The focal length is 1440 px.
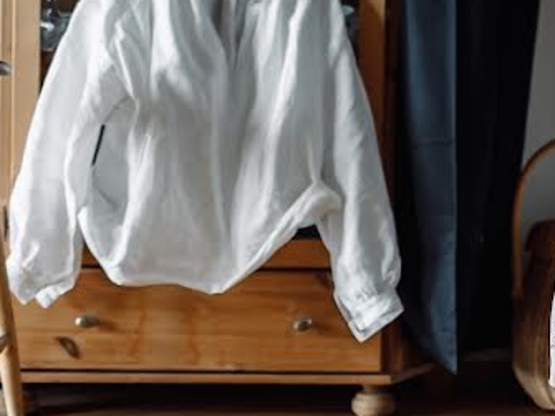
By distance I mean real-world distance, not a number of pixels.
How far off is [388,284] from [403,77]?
14.9 inches

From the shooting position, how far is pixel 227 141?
245 centimetres

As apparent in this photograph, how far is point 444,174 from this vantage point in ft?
8.24

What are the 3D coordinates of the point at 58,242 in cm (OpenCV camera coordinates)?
(-35, 5, 242)

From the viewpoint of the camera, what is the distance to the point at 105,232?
2.41 meters

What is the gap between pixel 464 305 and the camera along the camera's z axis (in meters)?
2.57

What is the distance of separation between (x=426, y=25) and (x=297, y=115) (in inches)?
11.6

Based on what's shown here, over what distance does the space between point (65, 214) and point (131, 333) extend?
246 millimetres

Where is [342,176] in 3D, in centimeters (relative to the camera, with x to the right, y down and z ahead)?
(11, -5, 244)

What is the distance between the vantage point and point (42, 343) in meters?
2.53

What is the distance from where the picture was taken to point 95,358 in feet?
8.29

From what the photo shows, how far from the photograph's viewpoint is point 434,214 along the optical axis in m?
2.52

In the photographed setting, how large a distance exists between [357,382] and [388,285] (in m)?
0.19

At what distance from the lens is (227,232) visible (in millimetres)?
2430

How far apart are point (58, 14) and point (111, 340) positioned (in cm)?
57

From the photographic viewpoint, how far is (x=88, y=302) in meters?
2.52

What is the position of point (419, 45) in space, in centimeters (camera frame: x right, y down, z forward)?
(25, -29, 252)

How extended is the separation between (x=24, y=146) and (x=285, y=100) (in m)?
0.47
